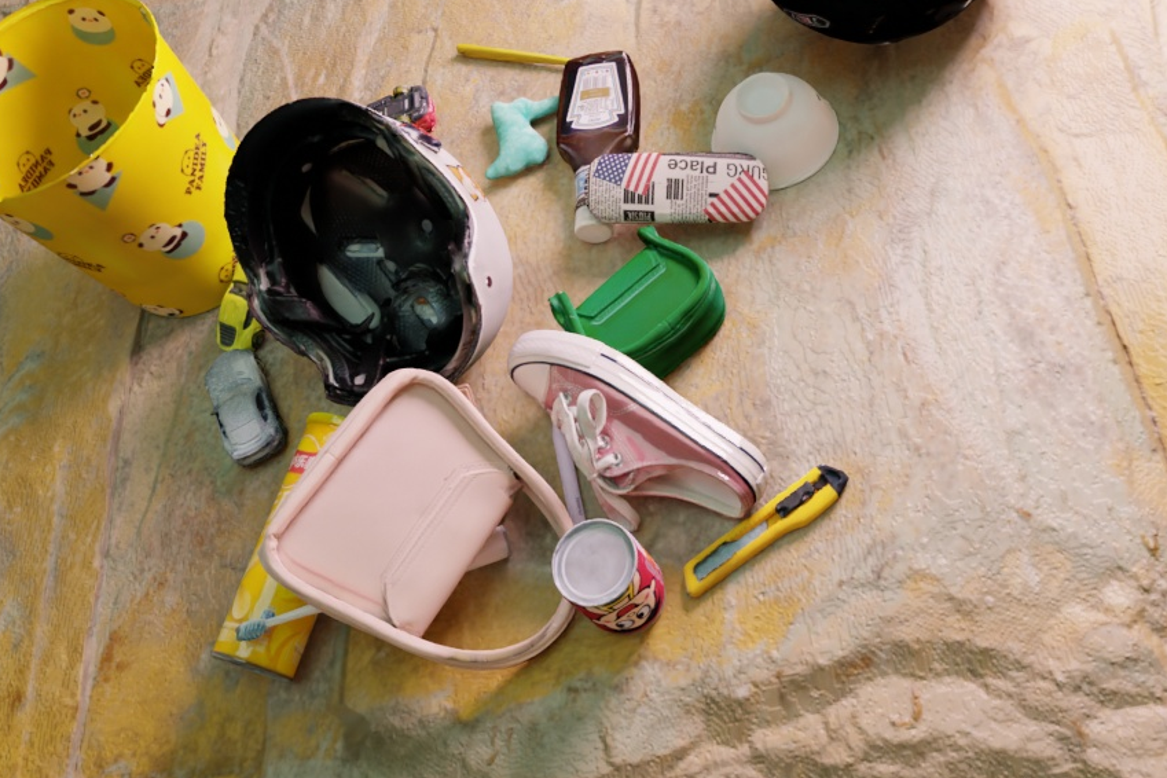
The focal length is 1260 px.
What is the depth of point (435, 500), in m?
0.921
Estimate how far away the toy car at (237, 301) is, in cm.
120.6
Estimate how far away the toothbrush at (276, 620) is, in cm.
99.9
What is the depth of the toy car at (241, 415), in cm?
115.6
